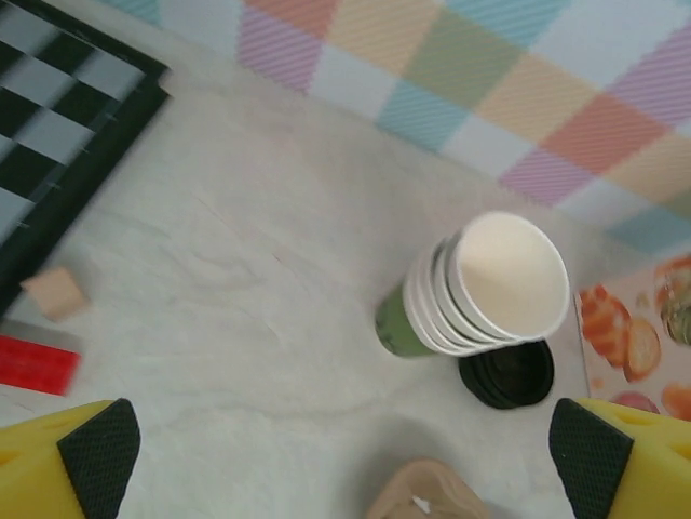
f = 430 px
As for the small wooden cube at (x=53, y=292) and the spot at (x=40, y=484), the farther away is the small wooden cube at (x=53, y=292).
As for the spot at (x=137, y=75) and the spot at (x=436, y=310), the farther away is the spot at (x=137, y=75).
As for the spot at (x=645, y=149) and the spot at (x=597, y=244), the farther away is the spot at (x=597, y=244).
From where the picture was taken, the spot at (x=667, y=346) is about 40.5 centimetres away.
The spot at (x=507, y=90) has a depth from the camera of 42.7 centimetres.
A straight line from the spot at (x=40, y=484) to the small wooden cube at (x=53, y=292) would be 30.4 centimetres long.
